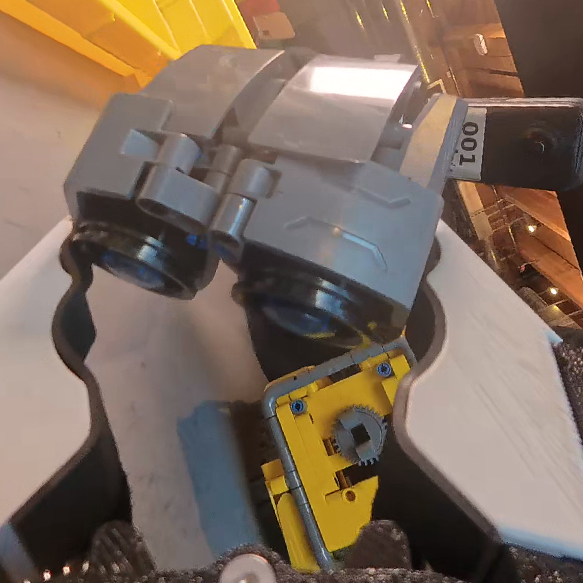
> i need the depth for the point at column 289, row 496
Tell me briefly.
About 10.6 inches.
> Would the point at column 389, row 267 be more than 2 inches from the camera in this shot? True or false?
True
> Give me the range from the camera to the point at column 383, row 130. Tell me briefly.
Roughly 3.9 inches from the viewpoint.
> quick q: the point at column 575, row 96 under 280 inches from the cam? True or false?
True
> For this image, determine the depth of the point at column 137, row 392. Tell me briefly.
Estimated at 9.1 inches.
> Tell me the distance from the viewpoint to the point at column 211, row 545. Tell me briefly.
Roughly 9.3 inches from the viewpoint.
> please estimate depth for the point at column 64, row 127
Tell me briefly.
About 10.6 inches.
